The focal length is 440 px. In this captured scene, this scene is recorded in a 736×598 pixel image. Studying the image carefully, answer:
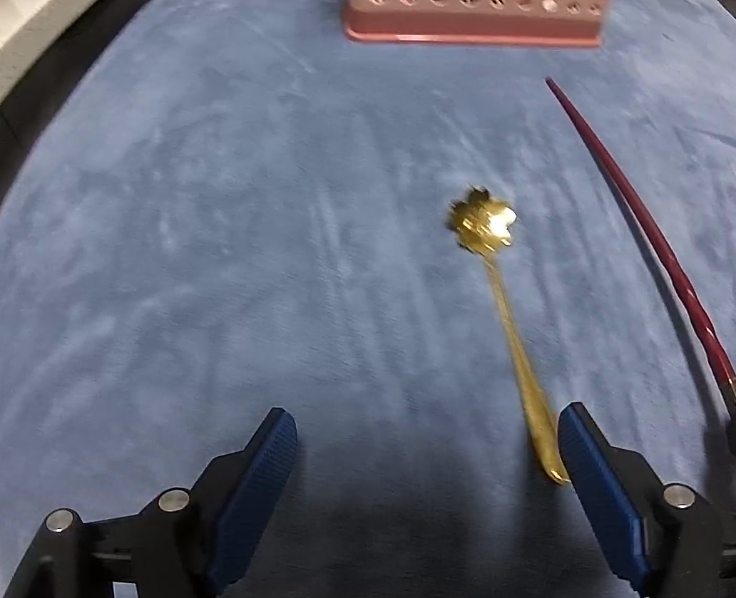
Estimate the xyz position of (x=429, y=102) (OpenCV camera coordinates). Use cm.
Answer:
(3.1, -10.6, 21.9)

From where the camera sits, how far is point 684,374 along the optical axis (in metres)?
0.145

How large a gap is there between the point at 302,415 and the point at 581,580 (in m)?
0.115

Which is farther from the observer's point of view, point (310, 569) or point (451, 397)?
point (451, 397)

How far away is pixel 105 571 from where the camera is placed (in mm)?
66

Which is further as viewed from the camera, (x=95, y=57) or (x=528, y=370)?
(x=95, y=57)

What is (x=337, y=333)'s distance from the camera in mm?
163

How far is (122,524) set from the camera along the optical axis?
7.5cm

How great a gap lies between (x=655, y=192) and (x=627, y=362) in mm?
101

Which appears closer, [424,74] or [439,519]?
[439,519]

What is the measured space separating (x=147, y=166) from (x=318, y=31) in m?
0.149

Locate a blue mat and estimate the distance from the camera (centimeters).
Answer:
[208, 256], 18.1 centimeters

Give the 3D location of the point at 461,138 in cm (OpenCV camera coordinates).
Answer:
(4.5, -8.0, 20.6)

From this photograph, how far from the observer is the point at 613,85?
0.229 meters

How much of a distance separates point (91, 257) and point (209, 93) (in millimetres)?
122

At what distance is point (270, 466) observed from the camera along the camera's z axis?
101 mm

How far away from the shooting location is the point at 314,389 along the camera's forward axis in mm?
154

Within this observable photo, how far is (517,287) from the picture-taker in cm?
16.7
